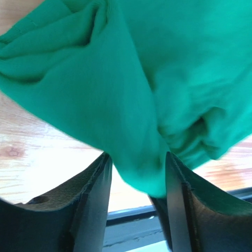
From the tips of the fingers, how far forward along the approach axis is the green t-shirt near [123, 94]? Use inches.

1.0 inches forward.

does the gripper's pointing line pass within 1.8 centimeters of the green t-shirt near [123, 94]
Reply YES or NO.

NO

